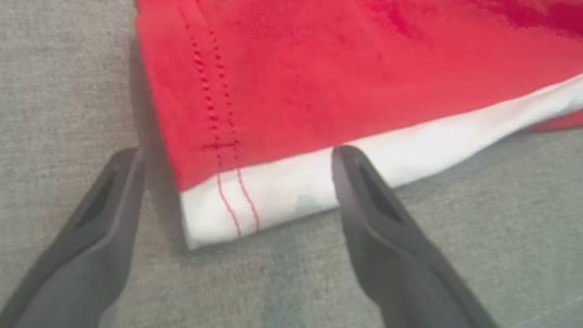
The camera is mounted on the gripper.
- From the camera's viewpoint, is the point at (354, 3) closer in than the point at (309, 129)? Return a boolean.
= false
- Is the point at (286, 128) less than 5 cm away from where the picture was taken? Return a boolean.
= false
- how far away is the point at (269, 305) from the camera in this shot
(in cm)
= 12.4
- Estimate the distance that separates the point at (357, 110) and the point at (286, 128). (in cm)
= 2.5
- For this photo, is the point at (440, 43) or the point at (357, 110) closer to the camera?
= point at (357, 110)
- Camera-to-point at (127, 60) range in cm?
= 12.3
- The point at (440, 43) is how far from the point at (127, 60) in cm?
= 10.9
